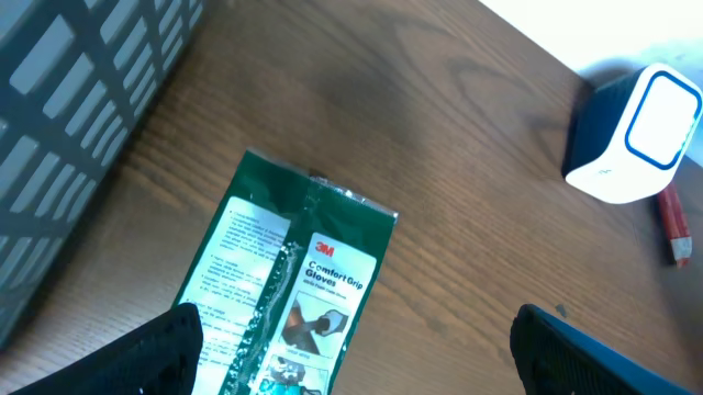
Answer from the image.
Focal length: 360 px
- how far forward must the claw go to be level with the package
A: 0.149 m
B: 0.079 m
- A
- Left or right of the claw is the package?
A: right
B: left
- B
